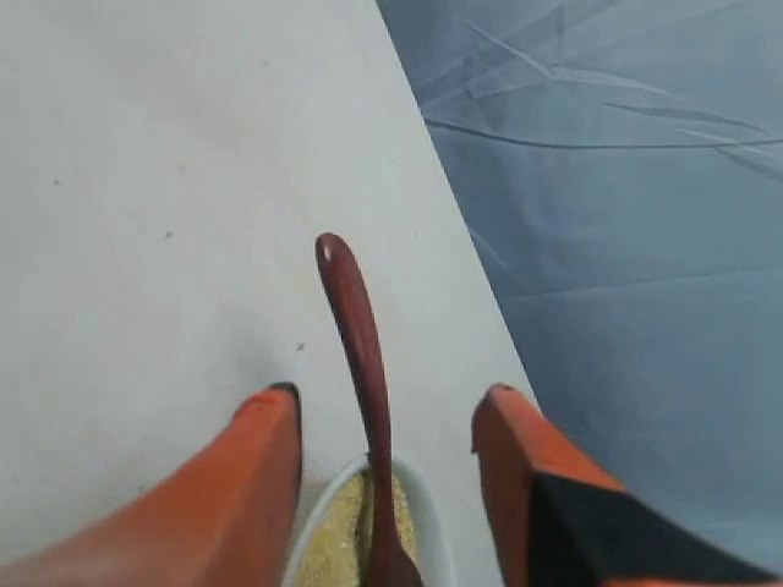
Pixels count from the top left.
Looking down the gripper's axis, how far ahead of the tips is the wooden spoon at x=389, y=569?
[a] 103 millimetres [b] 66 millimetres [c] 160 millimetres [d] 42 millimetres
b
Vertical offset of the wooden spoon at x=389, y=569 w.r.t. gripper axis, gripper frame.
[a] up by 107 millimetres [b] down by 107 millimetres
b
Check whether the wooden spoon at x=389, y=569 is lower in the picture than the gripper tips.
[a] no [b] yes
b
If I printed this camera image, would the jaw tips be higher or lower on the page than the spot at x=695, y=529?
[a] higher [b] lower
a
